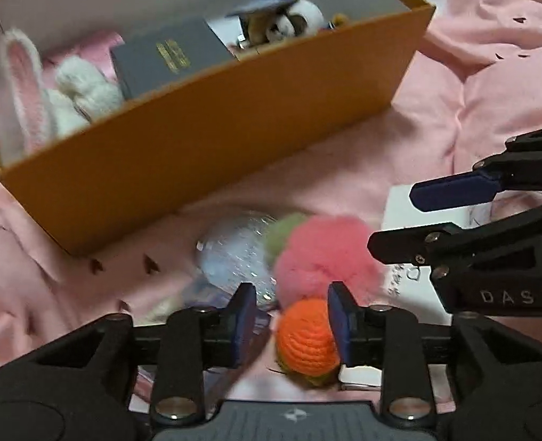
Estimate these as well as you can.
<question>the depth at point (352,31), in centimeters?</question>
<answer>It's about 22.2 cm away.</answer>
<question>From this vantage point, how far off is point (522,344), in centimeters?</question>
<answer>Roughly 7.3 cm from the viewpoint.</answer>
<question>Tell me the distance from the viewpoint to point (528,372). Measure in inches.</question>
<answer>I'd say 2.4 in.</answer>
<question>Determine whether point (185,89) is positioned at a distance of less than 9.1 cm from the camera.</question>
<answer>no</answer>
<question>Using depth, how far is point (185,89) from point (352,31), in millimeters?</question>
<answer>About 111 mm.</answer>
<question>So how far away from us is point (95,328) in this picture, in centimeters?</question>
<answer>8.9 cm or so.</answer>
